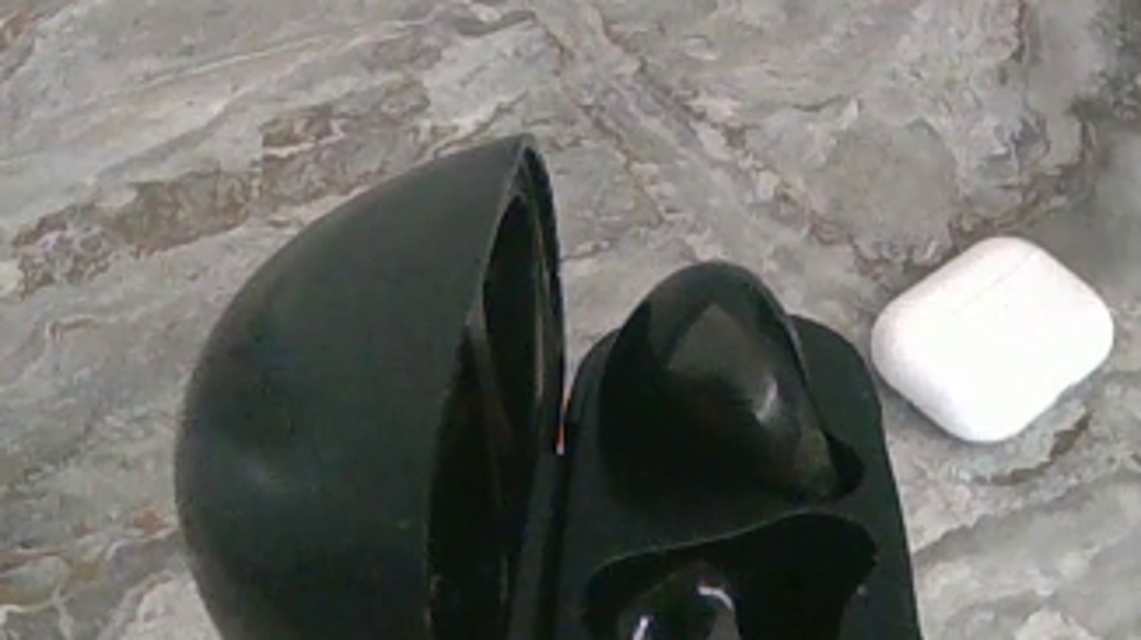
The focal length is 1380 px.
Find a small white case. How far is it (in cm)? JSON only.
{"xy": [995, 330], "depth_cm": 33.4}
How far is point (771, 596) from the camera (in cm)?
7.7
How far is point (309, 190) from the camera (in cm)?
37.1
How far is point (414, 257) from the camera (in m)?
0.071
